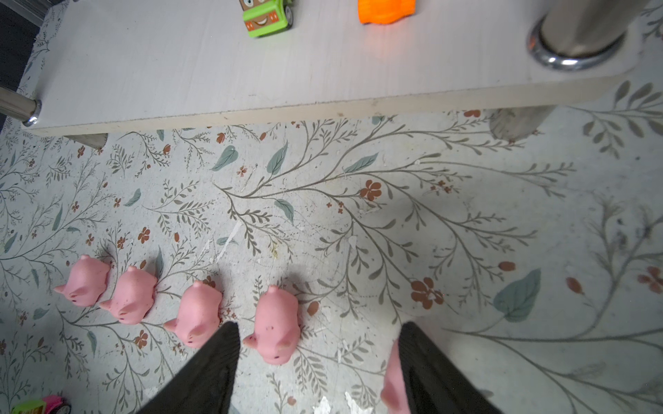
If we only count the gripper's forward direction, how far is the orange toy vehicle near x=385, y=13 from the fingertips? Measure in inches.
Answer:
Something like 3.4 inches.
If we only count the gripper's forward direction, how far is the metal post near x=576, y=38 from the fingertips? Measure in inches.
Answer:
Something like 1.7 inches.
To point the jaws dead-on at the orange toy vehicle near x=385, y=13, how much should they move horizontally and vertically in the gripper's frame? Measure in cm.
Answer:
Move 3.6 centimetres to the right and 11.5 centimetres up.
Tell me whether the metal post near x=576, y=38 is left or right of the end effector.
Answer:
right
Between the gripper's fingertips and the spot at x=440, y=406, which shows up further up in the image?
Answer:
The gripper's fingertips are further up in the image.
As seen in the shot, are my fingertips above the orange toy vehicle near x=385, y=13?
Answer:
No.
